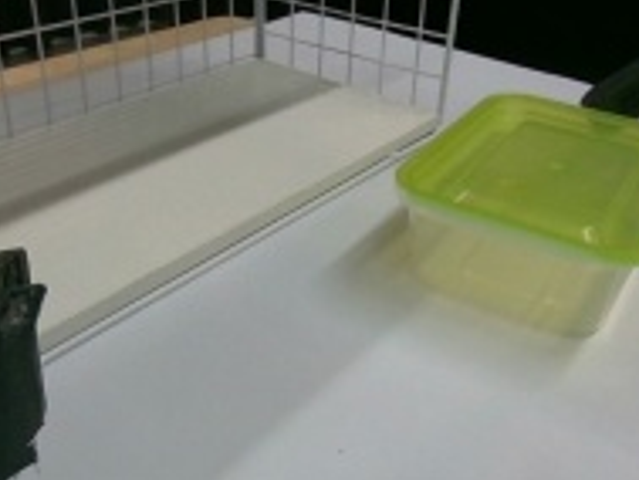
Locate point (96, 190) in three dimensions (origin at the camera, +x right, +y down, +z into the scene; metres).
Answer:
(-0.109, -0.024, 0.361)

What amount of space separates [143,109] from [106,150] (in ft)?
0.201

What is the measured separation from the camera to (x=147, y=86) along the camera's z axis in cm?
49.5

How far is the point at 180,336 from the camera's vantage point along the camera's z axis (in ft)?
0.962

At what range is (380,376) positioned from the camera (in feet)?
0.915

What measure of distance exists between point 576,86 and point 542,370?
0.358 m

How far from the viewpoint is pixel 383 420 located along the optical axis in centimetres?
25.9

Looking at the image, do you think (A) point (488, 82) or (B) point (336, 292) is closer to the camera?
(B) point (336, 292)

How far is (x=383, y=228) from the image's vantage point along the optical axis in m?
0.375

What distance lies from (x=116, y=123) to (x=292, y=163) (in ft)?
0.371

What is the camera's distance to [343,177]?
405 millimetres

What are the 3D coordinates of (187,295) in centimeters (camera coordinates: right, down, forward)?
(-5.7, 2.4, 31.7)

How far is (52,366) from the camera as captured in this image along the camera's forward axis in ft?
0.898

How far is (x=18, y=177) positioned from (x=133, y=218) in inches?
2.89

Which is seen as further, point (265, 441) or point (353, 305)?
point (353, 305)

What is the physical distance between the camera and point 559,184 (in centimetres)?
34.6

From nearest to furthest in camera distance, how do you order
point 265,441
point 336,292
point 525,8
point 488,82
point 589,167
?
point 265,441
point 336,292
point 589,167
point 488,82
point 525,8

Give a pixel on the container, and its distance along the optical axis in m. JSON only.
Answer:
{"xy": [546, 170], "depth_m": 0.358}
